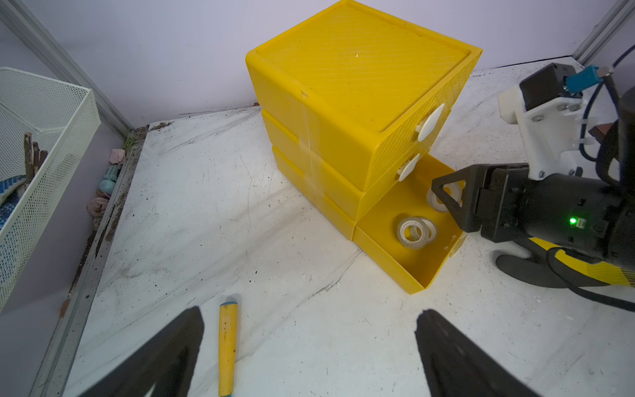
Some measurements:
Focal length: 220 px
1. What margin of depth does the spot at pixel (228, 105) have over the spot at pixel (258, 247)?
19.0 cm
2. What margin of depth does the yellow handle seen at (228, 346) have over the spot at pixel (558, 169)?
9.8 cm
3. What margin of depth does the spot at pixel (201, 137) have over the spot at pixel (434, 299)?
20.1 cm
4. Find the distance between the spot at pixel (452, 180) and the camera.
25.8 cm
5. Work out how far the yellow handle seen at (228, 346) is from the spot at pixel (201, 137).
42.2 cm
